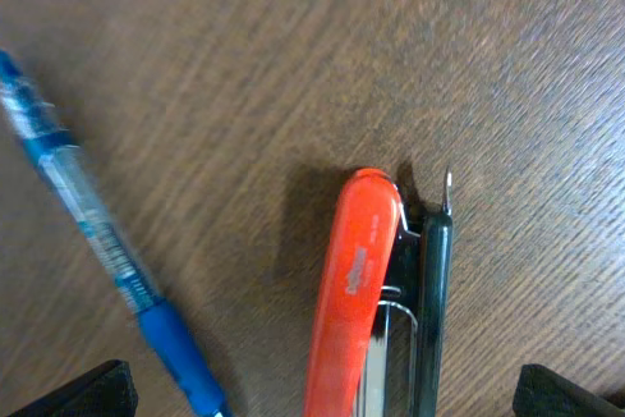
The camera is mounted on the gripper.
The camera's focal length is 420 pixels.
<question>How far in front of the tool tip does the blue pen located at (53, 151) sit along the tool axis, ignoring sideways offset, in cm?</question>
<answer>5.1 cm</answer>
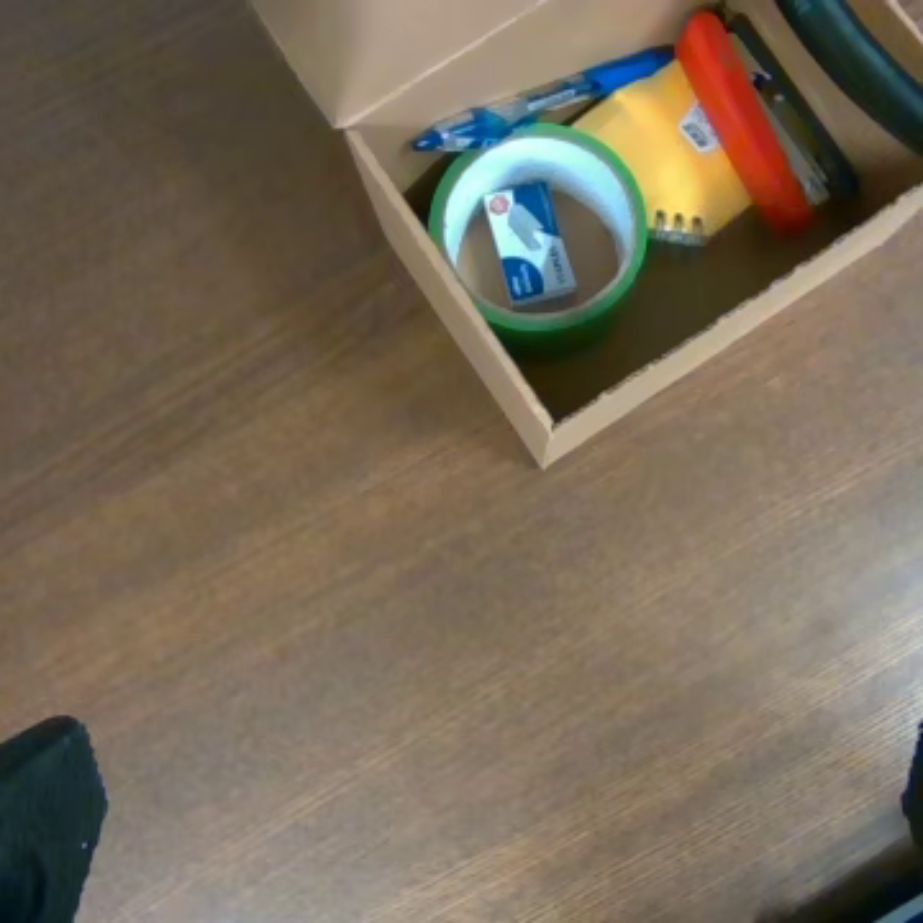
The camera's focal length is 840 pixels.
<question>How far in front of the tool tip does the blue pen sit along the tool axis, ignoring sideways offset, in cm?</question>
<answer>29.1 cm</answer>
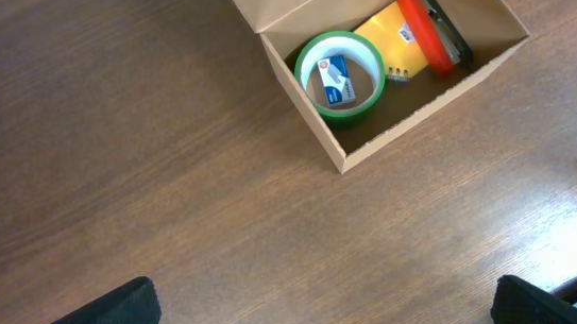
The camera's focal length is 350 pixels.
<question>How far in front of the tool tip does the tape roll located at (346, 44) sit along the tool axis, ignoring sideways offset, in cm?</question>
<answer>30.7 cm</answer>
